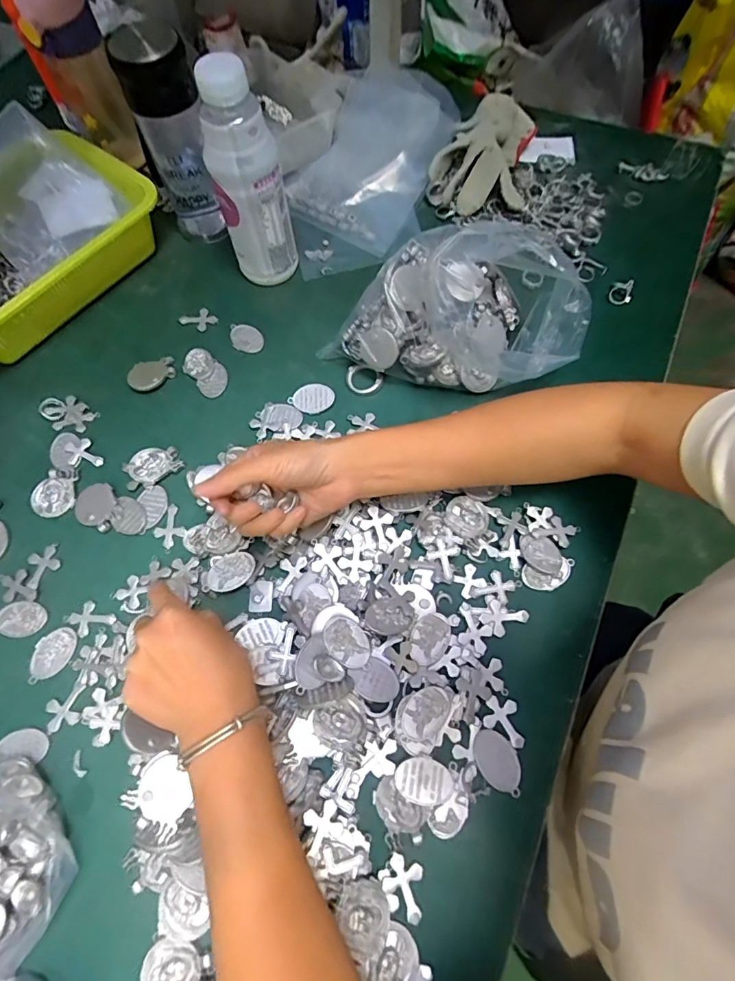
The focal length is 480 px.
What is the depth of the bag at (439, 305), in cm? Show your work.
Endpoints: (321, 350), (581, 350)
True size ≈ 24.7 cm
Size in pixels = 581 - 321 = 260 px
Depth = focal length * true size / size in pixels = 480 * 24.7 / 260 = 45.6 cm
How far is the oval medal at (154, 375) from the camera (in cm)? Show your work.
Endpoints: (126, 381), (175, 371)
True size ≈ 5.3 cm
Size in pixels = sqrt((175 - 126)^2 + (381 - 371)^2) = 50 px
Depth = focal length * true size / size in pixels = 480 * 5.3 / 50 = 50.9 cm
